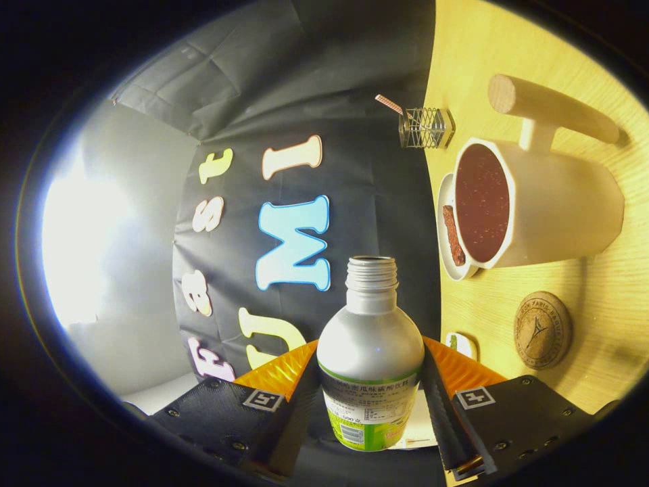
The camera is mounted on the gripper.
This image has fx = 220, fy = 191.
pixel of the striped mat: Not in view
round cork coaster visible: Yes
distant one of the silver bottle, the surface at x=218, y=235: The surface at x=218, y=235
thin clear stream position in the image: No thin clear stream in this image
